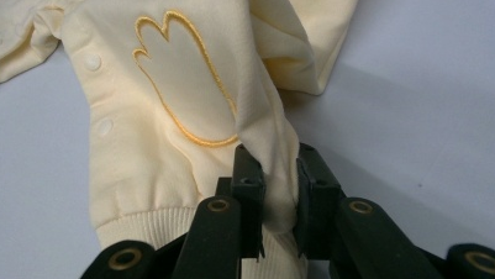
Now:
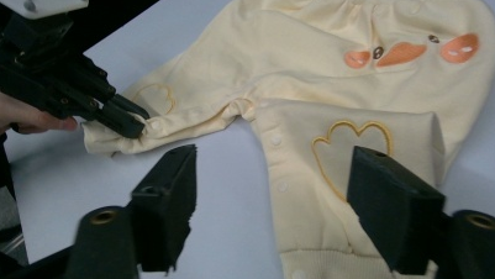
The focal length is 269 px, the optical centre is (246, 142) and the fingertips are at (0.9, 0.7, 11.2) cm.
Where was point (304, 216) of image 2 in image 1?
[132, 165]
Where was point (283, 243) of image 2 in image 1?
[98, 213]
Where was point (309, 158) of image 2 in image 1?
[144, 83]
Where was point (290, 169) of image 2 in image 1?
[120, 103]
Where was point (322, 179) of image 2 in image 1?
[163, 109]
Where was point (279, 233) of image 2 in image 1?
[94, 199]
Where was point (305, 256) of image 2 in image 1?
[130, 223]
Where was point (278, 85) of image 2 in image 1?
out of view
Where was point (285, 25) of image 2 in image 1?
out of view
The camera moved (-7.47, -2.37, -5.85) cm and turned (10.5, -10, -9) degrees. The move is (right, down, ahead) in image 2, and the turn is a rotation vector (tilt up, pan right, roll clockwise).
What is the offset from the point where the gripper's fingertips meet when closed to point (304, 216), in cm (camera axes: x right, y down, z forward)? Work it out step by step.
Match in image 1: (132, 165)
Lens distortion: small
With the camera's turn undone = (132, 165) rotated by (-10.5, 10, 9) degrees = (176, 199)
Disparity in x = 176 − 304 = -128 px
Pixels from centre = 176 − 246 = -70 px
Depth = (focal length × move right − pixels from centre × move ahead) / disparity = (269 × (-7.47) − (-70) × (-5.85)) / (-128) = (-2009.43 − 409.5) / (-128) = -2418.93 / (-128) = 18.9 cm
Right of the camera = (x − centre x) × depth / focal length = (304 − 246) × 18.9 / 269 = 4.1 cm
Down from the camera = (y − centre y) × depth / focal length = (216 − 142) × 18.9 / 269 = 5.2 cm
From the fingertips = (right, down, depth) − fingertips = (4.1, 5.2, 18.9) − (0.9, 0.7, 11.2) = (3.2, 4.5, 7.7) cm
Between the fingers? no
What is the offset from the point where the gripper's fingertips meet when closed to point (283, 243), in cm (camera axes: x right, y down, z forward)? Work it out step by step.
Match in image 1: (98, 213)
Lens distortion: small
With the camera's turn undone = (98, 213) rotated by (-10.5, 10, 9) degrees = (135, 240)
Disparity in x = 135 − 283 = -148 px
Pixels from centre = 135 − 246 = -111 px
Depth = (focal length × move right − pixels from centre × move ahead) / disparity = (269 × (-7.47) − (-111) × (-5.85)) / (-148) = (-2009.43 − 649.35) / (-148) = -2658.78 / (-148) = 18.0 cm
Right of the camera = (x − centre x) × depth / focal length = (283 − 246) × 18.0 / 269 = 2.5 cm
Down from the camera = (y − centre y) × depth / focal length = (243 − 142) × 18.0 / 269 = 6.8 cm
From the fingertips = (right, down, depth) − fingertips = (2.5, 6.8, 18.0) − (0.9, 0.7, 11.2) = (1.6, 6.1, 6.8) cm
Between the fingers? no
